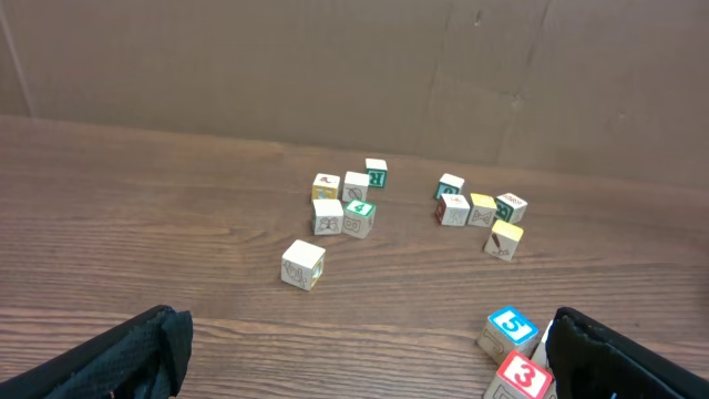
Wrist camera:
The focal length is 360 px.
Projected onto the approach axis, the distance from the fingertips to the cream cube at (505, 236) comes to 0.269 meters.
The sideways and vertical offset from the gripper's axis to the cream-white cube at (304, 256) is 0.046 meters to the left and 0.115 meters down.
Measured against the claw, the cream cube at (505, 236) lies right.
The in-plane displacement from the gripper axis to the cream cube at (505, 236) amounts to 0.166 meters to the right and 0.138 meters down.
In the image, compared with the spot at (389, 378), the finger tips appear higher.
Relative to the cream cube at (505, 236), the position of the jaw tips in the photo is lower.
